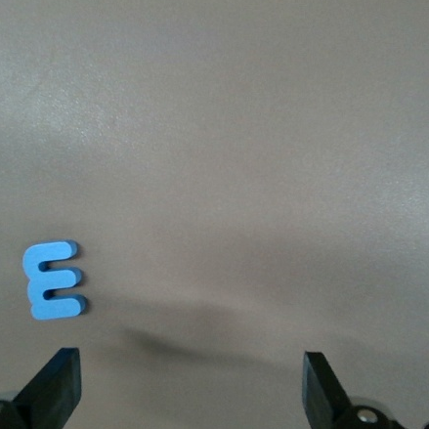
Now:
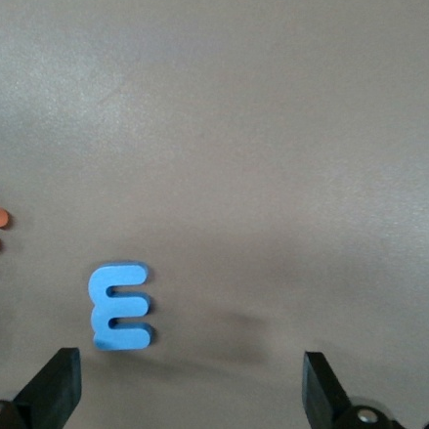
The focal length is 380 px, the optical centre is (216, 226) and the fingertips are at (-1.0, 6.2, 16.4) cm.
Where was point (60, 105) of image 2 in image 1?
out of view
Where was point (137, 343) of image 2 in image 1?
[69, 312]
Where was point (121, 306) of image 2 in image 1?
[52, 279]
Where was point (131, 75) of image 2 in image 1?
[46, 74]
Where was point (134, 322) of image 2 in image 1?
[66, 294]
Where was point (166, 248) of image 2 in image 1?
[92, 226]
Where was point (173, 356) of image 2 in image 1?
[106, 323]
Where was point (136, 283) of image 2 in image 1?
[64, 258]
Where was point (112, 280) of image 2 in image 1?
[43, 256]
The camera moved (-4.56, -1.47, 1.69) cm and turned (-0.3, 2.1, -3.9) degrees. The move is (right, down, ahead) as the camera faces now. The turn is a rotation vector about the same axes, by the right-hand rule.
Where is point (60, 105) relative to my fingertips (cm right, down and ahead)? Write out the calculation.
Match in image 1: out of view, so can't triangulate
Depth by eye ≈ 15.8 cm
Right of the camera = (x - centre x) * depth / focal length = (60 - 216) * 15.8 / 380 = -6.5 cm
Down from the camera = (y - centre y) * depth / focal length = (105 - 226) * 15.8 / 380 = -5.0 cm
Offset = (right, down, depth) - fingertips = (-6.5, -5.0, 15.8) - (-1.0, 6.2, 16.4) = (-5.5, -11.2, -0.6) cm
Between the fingers? no
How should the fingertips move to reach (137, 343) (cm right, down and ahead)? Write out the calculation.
Match in image 1: (69, 312)
Lens distortion: small
Without the rotation = (69, 312) rotated by (0.3, -2.1, 3.9) degrees = (47, 300)
Shift in x = 47 - 137 = -90 px
Pixels from centre = 47 - 216 = -169 px
Depth = (focal length * move right - pixels from centre * move ahead) / shift = (380 * (-4.56) - (-169) * 1.69) / (-90) = (-1732.8 - (-285.61)) / (-90) = -1447.19 / (-90) = 16.1 cm
Right of the camera = (x - centre x) * depth / focal length = (137 - 216) * 16.1 / 380 = -3.3 cm
Down from the camera = (y - centre y) * depth / focal length = (343 - 226) * 16.1 / 380 = 5.0 cm
Offset = (right, down, depth) - fingertips = (-3.3, 5.0, 16.1) - (-1.0, 6.2, 16.4) = (-2.3, -1.2, -0.3) cm
Between the fingers? maybe
